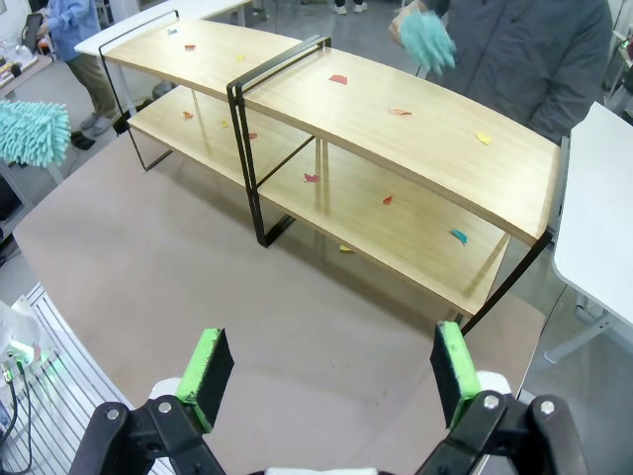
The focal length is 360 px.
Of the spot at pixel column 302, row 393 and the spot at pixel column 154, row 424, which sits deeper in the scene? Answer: The spot at pixel column 302, row 393.
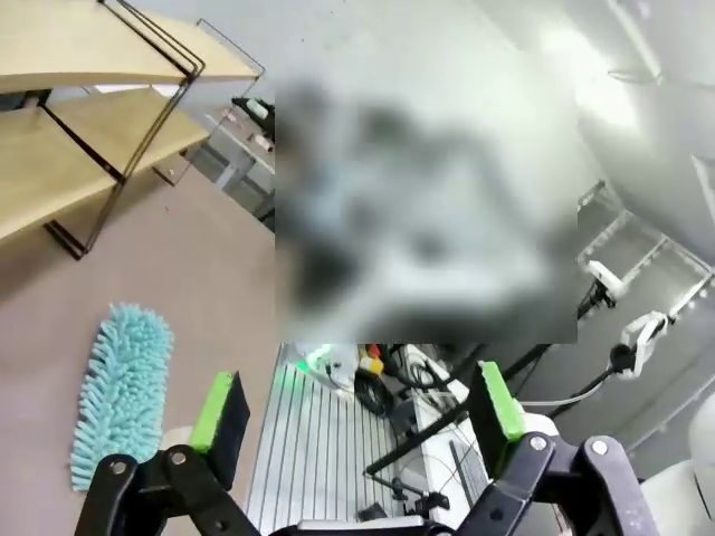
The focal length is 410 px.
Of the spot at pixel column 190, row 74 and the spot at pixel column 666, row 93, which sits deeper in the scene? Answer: The spot at pixel column 666, row 93.
